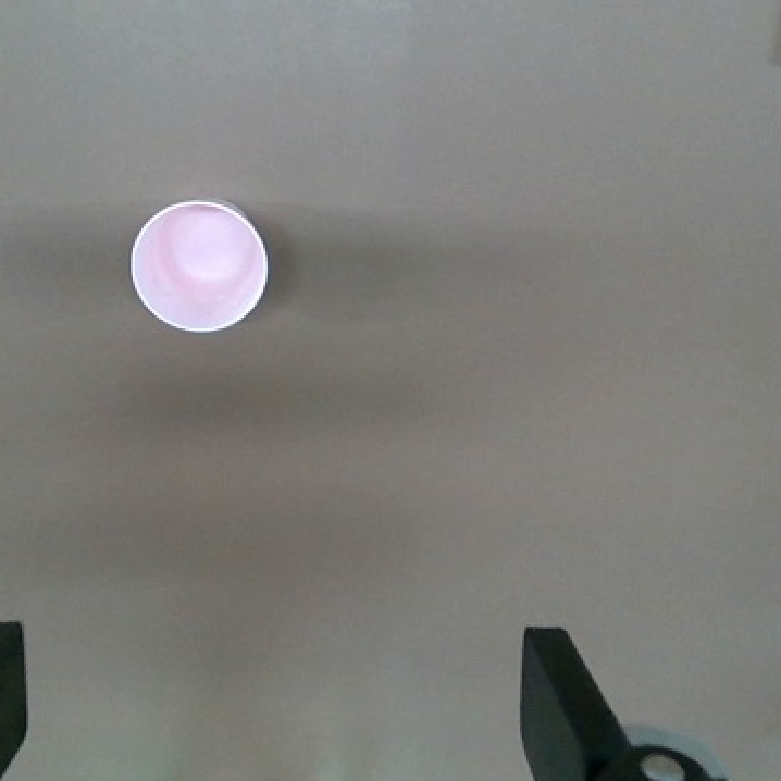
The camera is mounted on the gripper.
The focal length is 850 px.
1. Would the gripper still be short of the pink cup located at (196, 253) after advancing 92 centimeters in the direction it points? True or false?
false
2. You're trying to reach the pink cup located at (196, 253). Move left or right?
I'd say left.
